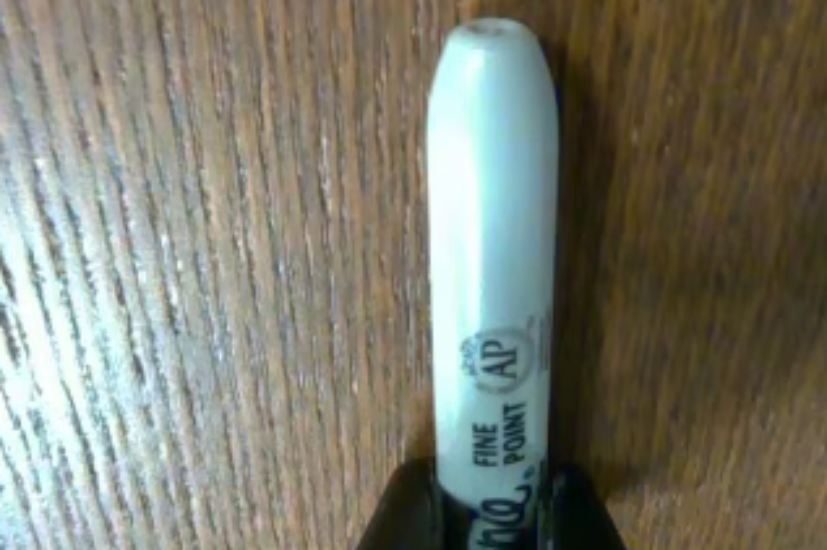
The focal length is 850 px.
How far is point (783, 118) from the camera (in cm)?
8.1
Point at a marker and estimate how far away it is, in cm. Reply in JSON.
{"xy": [489, 97], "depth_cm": 6.8}
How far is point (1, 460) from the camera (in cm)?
9.6
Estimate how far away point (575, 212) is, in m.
0.084
